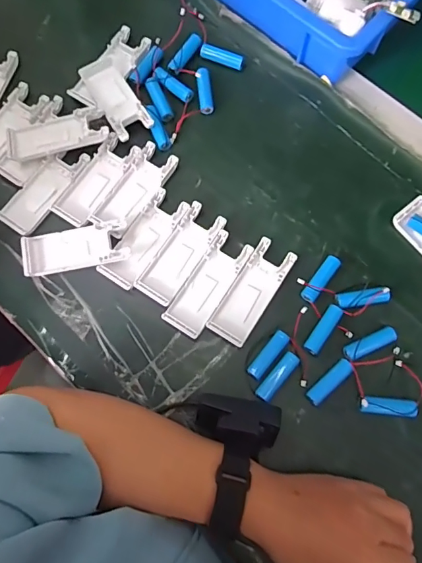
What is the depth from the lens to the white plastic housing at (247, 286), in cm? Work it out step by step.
Edge pixels: (290, 252), (231, 344)
Physical size across the line of sight ≈ 10.6 cm
Size in the image = √((290 − 231)² + (344 − 252)²) = 109 px
Focal length ≈ 440 px
Depth = focal length × physical size / size in the image = 440 × 10.6 / 109 = 42.8 cm
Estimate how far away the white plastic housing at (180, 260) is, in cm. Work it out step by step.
Edge pixels: (219, 216), (158, 303)
Physical size across the line of sight ≈ 10.5 cm
Size in the image = √((219 − 158)² + (303 − 216)²) = 106 px
Depth = focal length × physical size / size in the image = 440 × 10.5 / 106 = 43.6 cm
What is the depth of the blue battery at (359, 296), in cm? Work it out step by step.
Edge pixels: (336, 302), (390, 293)
Physical size across the line of sight ≈ 5.3 cm
Size in the image = √((390 − 336)² + (302 − 293)²) = 55 px
Depth = focal length × physical size / size in the image = 440 × 5.3 / 55 = 42.4 cm
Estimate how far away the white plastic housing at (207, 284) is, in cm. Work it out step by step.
Edge pixels: (247, 244), (187, 335)
Physical size across the line of sight ≈ 10.7 cm
Size in the image = √((247 − 187)² + (335 − 244)²) = 109 px
Depth = focal length × physical size / size in the image = 440 × 10.7 / 109 = 43.2 cm
